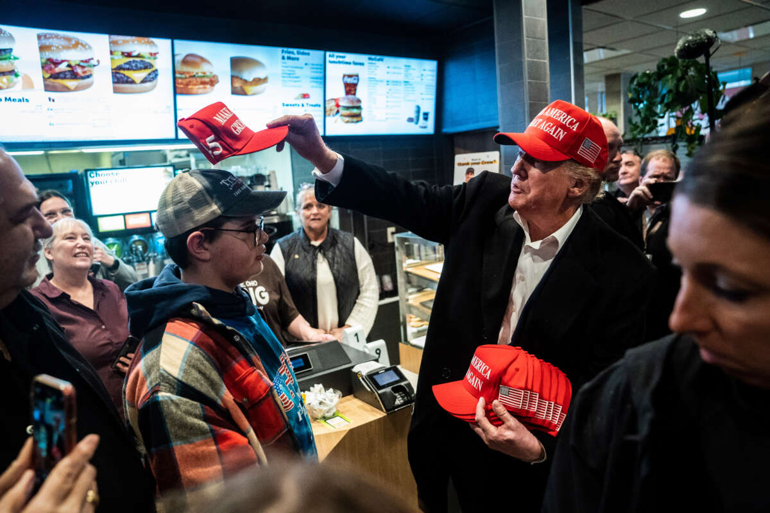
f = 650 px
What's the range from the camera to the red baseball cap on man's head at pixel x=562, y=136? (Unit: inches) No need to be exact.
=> 57 in
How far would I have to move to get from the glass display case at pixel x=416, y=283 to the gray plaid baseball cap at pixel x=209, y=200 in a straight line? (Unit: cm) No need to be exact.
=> 165 cm
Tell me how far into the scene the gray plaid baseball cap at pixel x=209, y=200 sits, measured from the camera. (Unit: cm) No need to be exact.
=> 129 cm
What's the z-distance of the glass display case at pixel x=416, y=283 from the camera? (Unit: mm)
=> 2849 mm
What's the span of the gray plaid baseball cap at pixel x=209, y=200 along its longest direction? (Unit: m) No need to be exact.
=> 0.25 m
